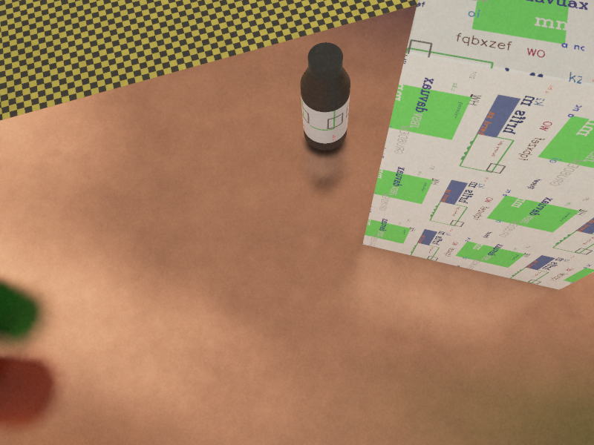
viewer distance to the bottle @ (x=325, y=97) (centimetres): 44.7
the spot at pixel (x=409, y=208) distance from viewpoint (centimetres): 38.5
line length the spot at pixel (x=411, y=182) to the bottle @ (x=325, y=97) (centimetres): 14.3
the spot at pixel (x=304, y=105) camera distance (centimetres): 47.5
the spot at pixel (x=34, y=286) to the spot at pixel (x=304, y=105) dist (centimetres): 31.9
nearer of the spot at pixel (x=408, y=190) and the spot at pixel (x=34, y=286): spot at pixel (x=408, y=190)
